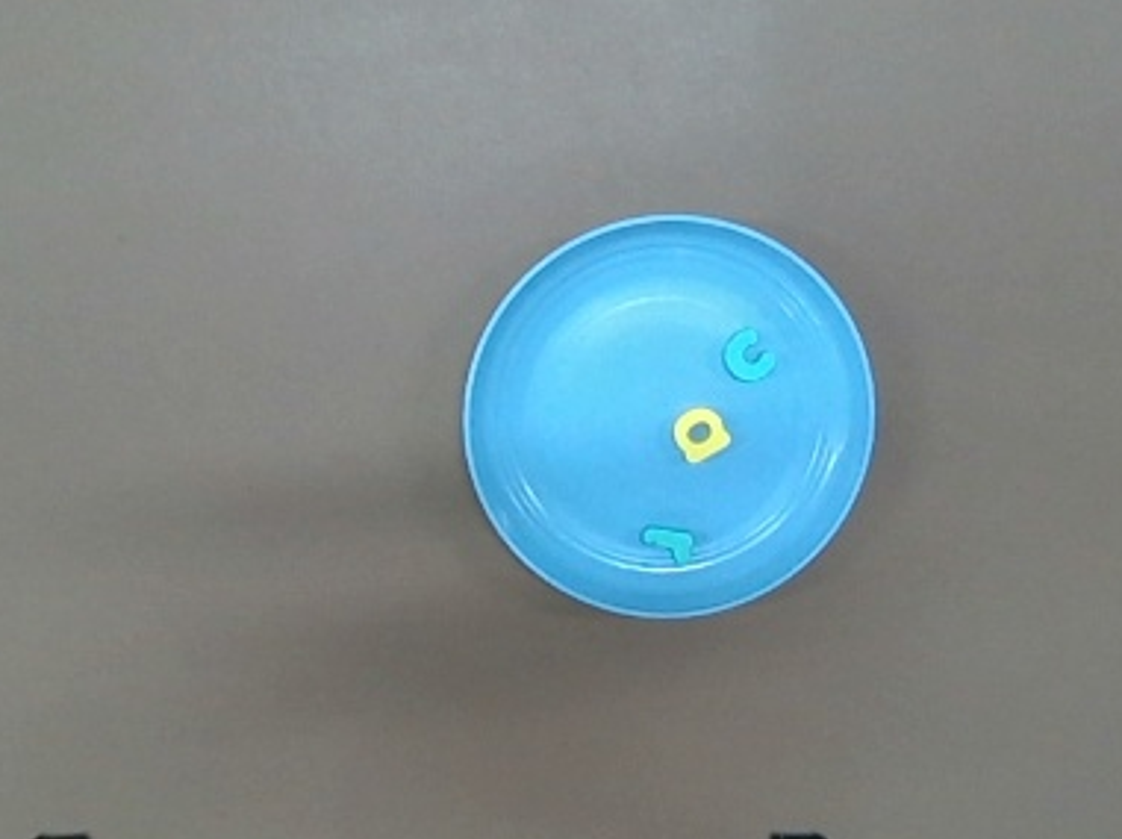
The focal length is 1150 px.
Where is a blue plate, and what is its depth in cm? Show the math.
Position in the image: (669, 401)
Edge pixels: (463, 416), (873, 416)
Size in the image = 873 - 463 = 410 px
Physical size ≈ 19.7 cm
Distance from the camera = focal length * physical size / size in the image = 1150 * 19.7 / 410 = 55.3 cm
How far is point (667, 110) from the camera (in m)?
0.548
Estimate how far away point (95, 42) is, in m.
0.547
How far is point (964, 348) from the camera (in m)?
0.564
